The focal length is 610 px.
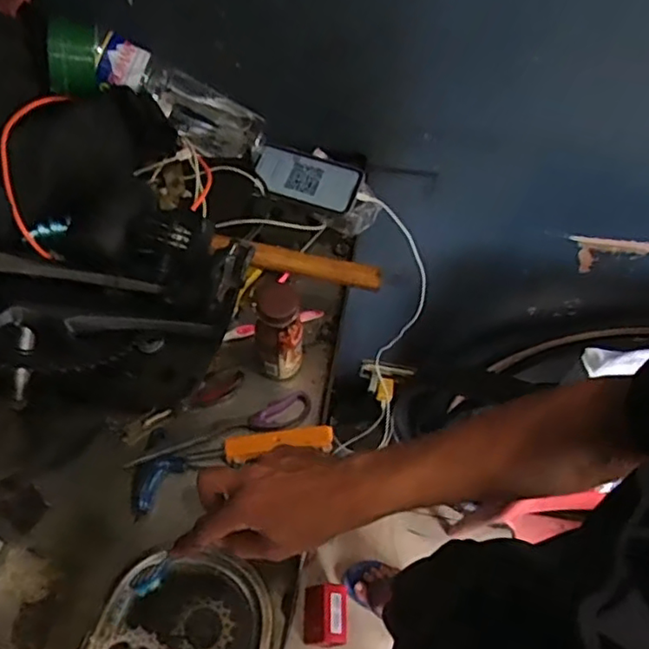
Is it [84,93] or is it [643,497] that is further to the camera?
[84,93]

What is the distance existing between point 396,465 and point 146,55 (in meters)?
0.554

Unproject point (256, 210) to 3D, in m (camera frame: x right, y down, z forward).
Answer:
(-0.088, -0.148, 0.795)

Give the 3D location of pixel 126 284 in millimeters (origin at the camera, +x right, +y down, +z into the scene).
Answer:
(-203, -41, 627)

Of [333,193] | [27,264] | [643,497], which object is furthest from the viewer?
[333,193]

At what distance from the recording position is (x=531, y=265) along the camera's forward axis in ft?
3.174

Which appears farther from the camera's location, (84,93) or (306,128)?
(306,128)

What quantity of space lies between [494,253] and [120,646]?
74.1 cm

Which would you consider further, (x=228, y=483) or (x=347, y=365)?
(x=347, y=365)

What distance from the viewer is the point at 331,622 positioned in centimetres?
128.8

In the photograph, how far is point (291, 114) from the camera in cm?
85.0

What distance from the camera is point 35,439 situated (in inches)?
24.73

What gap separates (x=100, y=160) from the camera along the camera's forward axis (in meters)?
0.733

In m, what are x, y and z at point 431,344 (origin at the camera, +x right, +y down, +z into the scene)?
(0.211, 0.039, 1.209)

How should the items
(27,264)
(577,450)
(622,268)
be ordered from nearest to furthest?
(577,450) < (27,264) < (622,268)

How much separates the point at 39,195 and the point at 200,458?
34.4 centimetres

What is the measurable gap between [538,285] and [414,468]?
0.620 metres

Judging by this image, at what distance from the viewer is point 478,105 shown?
752 millimetres

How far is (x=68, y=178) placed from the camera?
708mm

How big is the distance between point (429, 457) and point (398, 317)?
66.1 cm

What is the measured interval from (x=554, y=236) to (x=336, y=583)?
853 mm

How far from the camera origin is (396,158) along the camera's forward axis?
0.877 metres

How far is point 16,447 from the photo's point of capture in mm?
621
